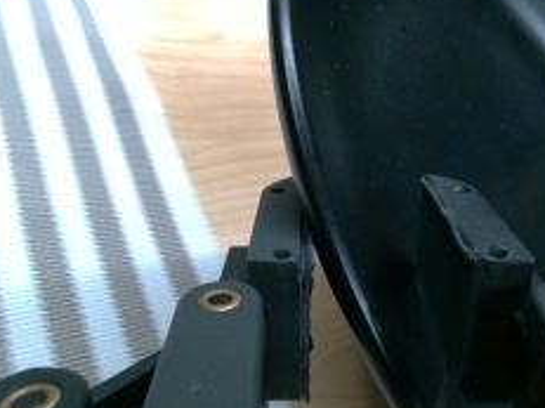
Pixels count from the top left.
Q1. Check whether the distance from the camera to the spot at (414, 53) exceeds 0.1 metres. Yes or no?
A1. yes

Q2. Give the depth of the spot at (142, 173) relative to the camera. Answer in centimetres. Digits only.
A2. 23.1

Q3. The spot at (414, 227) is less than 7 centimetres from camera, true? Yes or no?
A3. no

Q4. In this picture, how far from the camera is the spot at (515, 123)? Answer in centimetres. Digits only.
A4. 18.9

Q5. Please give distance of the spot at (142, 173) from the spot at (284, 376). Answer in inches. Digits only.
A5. 6.6

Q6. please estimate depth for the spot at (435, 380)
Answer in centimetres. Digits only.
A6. 9.5

